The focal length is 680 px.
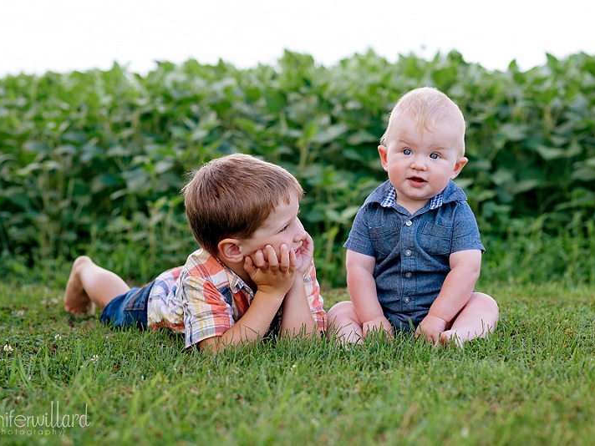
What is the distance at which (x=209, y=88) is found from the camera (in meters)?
5.55

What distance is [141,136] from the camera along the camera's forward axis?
5366 millimetres

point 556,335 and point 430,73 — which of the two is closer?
point 556,335

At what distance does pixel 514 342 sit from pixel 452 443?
1.15 m

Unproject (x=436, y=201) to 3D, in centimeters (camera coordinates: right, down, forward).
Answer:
(59, -9, 289)

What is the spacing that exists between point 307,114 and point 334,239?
1.02m

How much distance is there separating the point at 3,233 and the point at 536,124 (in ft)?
13.8

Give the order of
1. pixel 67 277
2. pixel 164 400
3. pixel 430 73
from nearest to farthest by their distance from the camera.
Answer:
1. pixel 164 400
2. pixel 67 277
3. pixel 430 73

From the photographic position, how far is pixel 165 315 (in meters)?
3.00

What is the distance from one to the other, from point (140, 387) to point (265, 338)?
657 mm

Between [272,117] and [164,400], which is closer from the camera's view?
[164,400]

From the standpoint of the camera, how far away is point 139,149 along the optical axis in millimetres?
5292

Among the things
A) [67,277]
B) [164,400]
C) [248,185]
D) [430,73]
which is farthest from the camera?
[430,73]

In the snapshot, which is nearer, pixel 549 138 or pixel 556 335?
pixel 556 335

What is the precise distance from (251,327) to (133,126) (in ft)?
10.6

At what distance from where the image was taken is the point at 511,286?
4247mm

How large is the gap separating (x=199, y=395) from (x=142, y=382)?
252mm

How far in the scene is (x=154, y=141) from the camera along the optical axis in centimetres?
529

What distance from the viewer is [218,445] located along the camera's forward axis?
1663 millimetres

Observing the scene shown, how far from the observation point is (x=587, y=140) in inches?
202

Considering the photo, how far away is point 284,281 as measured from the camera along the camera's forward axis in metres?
2.64

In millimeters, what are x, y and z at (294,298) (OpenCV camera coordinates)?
(-12, 307, 2762)

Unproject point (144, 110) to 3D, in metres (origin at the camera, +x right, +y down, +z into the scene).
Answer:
(-1.19, -0.88, 5.28)
